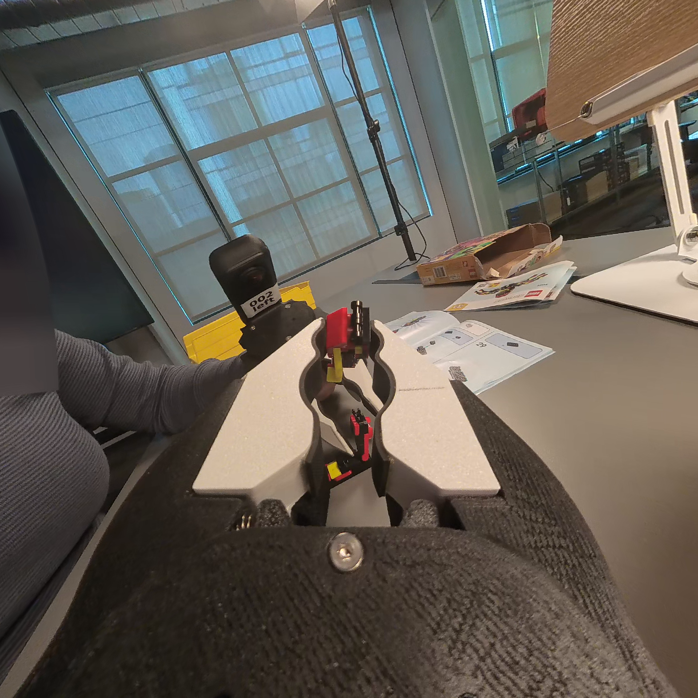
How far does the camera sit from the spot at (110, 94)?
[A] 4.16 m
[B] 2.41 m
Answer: B
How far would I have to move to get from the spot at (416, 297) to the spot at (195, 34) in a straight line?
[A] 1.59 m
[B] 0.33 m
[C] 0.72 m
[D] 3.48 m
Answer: D
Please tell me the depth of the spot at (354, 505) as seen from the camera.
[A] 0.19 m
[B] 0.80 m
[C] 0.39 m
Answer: A
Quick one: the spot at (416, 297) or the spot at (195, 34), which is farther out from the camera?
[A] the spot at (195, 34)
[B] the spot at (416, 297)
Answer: A
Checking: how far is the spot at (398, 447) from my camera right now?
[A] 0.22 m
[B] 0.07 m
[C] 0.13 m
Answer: B
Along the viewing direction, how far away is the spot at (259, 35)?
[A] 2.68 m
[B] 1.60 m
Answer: A
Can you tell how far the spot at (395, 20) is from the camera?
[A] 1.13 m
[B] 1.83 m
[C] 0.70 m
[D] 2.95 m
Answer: D
